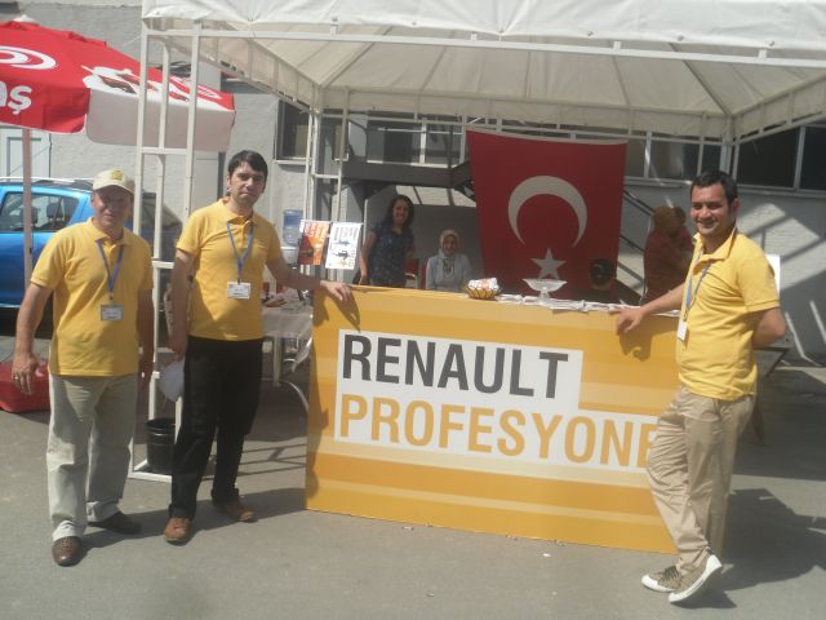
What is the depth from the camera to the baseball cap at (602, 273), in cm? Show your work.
Edge pixels: (601, 258), (601, 285)
True size across the line of sight ≈ 17.7 cm
Apparent size = 285 - 258 = 27 px
Focal length ≈ 810 px
Distance = focal length · true size / apparent size = 810 · 17.7 / 27 = 531.0 cm
